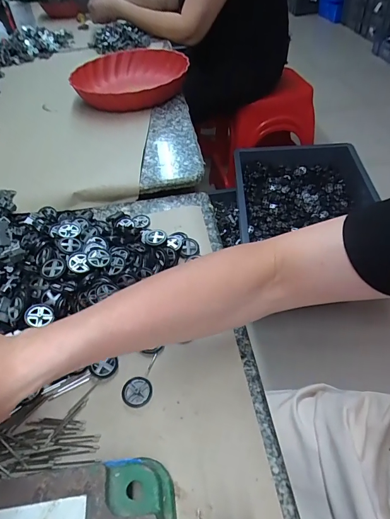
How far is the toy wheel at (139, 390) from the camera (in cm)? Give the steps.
Endpoints: (137, 376), (137, 408)
True span ≈ 2.9 cm
Span in the image = 408 - 376 = 32 px
Focal length ≈ 350 px
Depth = focal length * true span / span in the image = 350 * 2.9 / 32 = 31.7 cm
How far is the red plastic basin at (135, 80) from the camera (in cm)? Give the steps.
Endpoints: (68, 82), (189, 66)
True span ≈ 25.6 cm
Span in the image = sqrt((189 - 68)^2 + (82 - 66)^2) = 122 px
Depth = focal length * true span / span in the image = 350 * 25.6 / 122 = 73.4 cm
